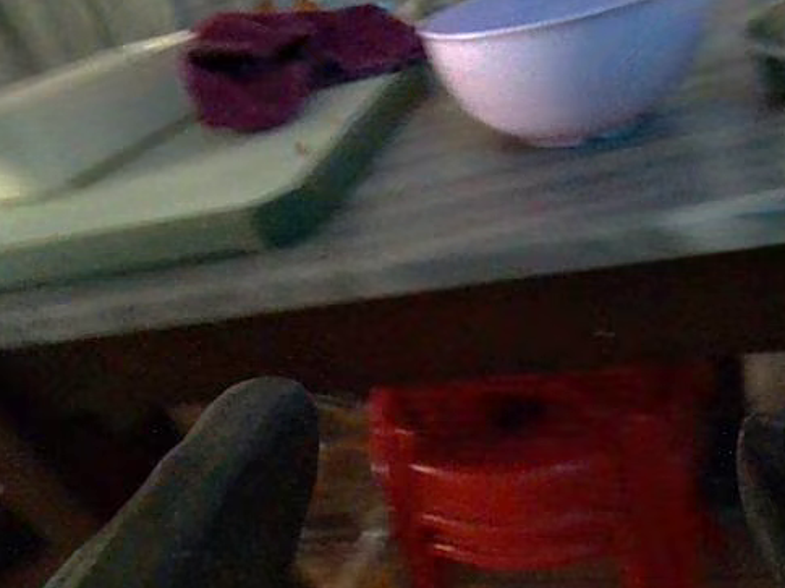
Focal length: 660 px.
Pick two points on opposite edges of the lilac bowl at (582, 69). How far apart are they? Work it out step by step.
Physical span ≈ 11.2 cm
Endpoints: (434, 69), (687, 69)
Span in pixels = 687 - 434 = 253 px
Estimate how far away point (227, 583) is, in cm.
6.8
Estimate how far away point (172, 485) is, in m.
0.070
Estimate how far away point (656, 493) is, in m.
0.561
